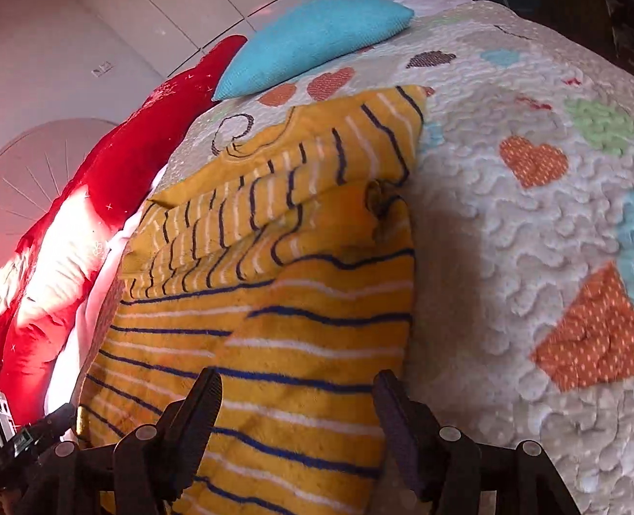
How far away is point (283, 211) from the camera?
23.6cm

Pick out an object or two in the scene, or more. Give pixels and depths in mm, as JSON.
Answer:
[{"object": "quilt", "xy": [519, 262], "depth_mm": 146}]

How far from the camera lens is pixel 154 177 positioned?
0.681m

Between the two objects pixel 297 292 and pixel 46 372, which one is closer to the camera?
pixel 297 292

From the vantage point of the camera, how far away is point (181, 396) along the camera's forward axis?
200mm

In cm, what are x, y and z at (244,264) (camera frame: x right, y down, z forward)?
(-6.0, 0.5, 24.2)

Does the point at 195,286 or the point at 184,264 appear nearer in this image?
the point at 195,286

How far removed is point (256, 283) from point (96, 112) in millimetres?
1998

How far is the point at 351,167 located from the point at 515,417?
0.215 metres

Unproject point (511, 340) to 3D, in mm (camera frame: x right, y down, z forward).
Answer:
(101, 39, 126)

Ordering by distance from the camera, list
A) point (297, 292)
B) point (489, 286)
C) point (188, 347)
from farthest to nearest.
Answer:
point (188, 347) > point (297, 292) > point (489, 286)

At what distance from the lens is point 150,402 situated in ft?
0.721

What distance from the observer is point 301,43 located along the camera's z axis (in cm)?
46.4

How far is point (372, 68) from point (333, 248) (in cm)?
35.4

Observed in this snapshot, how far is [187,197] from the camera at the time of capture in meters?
0.448

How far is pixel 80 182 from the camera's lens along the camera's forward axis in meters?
0.562

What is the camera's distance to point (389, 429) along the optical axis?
0.086m

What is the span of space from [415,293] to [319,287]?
0.060 meters
